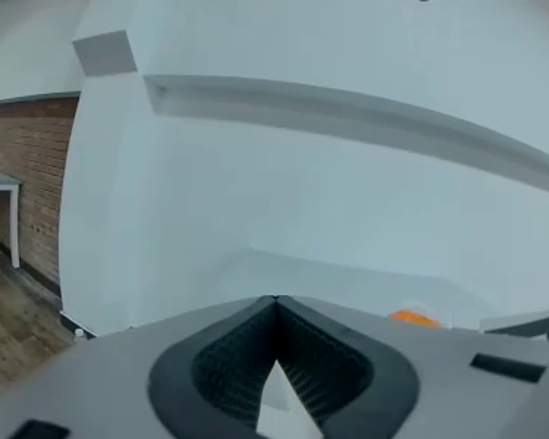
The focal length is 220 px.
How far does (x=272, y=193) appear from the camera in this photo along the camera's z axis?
3.382 feet

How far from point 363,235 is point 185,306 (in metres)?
0.99

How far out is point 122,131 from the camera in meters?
0.85

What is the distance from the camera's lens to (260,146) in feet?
3.31

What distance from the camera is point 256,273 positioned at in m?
1.07

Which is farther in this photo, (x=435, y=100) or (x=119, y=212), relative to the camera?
(x=119, y=212)

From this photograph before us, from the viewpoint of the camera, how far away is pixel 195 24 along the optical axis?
79.7cm

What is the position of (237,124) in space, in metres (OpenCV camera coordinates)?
(-0.184, -0.464, 1.004)

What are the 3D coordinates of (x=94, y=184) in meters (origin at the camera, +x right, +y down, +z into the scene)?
(-0.875, -0.149, 0.890)

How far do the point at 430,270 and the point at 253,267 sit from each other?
89.8 cm

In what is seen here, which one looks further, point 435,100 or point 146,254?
point 146,254

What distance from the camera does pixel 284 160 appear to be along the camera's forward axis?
3.312 ft

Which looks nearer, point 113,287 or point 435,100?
point 435,100

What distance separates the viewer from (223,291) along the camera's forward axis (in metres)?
1.10

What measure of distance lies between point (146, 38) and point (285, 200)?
1044 millimetres

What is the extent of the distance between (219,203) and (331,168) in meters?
0.56

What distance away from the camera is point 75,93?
0.99m

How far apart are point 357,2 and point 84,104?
1.50 m

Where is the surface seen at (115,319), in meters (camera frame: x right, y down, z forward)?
(-0.857, 0.568, 1.021)

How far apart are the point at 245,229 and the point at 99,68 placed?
1143 mm

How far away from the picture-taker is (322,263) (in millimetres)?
1052
